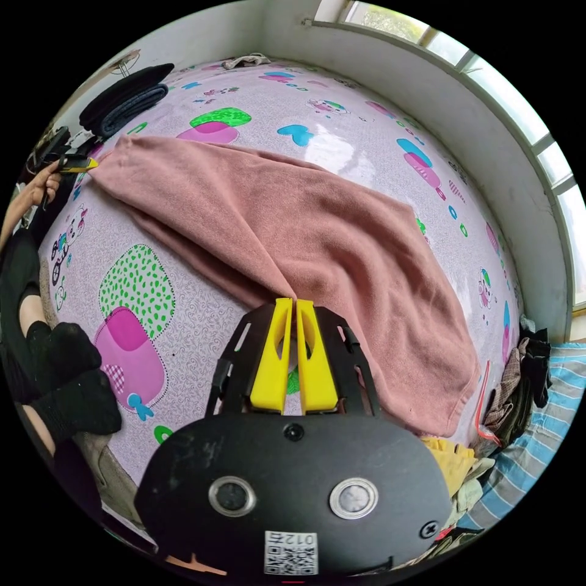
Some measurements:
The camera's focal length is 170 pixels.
Relative to the camera, the spot at pixel [322, 208] sits at a depth of 21.8 centimeters.
The camera's distance to the spot at pixel [260, 267] comes out to 18.2 centimeters.
The picture puts the spot at pixel [318, 223] at a depth of 21.6 centimeters.
Straight-line distance, the spot at pixel [311, 226] to the spot at pixel [166, 294]: 21.6 centimeters.
